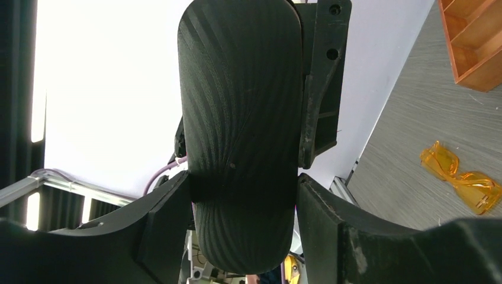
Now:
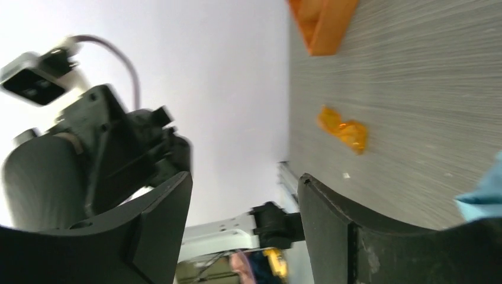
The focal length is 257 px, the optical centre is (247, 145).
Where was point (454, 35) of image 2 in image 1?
out of view
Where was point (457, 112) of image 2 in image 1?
out of view
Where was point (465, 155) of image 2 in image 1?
out of view
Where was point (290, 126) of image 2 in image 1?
[370, 146]
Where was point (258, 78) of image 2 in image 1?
[353, 85]
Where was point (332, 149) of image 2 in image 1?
[428, 192]
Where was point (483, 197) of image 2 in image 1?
out of view
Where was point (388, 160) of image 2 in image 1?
out of view
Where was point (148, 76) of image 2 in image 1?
hidden
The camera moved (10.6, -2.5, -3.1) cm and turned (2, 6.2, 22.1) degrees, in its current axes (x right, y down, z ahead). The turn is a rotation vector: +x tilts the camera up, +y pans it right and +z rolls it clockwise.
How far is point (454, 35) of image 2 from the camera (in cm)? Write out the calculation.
Same point in image 1: out of view, so can't triangulate
Depth ≈ 22.8 cm
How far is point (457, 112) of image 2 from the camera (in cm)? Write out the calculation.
Same point in image 1: out of view, so can't triangulate
Depth ≈ 23.3 cm
